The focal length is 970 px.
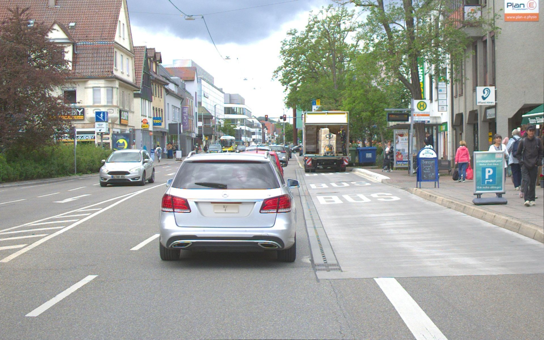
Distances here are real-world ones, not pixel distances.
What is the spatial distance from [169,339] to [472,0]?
36.6 m

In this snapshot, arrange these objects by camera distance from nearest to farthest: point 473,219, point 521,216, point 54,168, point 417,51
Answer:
point 521,216, point 473,219, point 417,51, point 54,168

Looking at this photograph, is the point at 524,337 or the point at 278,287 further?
the point at 278,287

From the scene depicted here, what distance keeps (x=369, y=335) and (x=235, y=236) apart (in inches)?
159

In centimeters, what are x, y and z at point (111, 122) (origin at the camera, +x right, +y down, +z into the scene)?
(-1112, -305, 6795)

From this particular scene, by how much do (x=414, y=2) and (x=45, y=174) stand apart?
20.1m

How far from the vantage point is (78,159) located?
5427 cm

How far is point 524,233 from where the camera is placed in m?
16.2

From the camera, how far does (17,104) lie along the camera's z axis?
45.7 meters

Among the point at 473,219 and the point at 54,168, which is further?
the point at 54,168

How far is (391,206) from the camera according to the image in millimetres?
24784

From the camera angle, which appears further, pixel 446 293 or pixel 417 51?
pixel 417 51

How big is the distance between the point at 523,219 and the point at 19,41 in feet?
116

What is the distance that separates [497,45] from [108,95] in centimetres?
4163

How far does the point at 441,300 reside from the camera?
9.85 m

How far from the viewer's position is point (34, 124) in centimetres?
4750

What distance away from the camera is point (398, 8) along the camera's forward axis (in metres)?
42.3

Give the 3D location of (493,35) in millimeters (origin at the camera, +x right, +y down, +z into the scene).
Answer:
(9339, -5449, 40558)

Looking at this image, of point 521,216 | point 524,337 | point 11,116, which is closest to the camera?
point 524,337

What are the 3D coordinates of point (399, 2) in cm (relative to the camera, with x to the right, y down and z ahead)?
(558, -706, 4208)

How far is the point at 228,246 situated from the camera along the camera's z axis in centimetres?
1177

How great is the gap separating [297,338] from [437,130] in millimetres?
41738

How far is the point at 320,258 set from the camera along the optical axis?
13.9 m
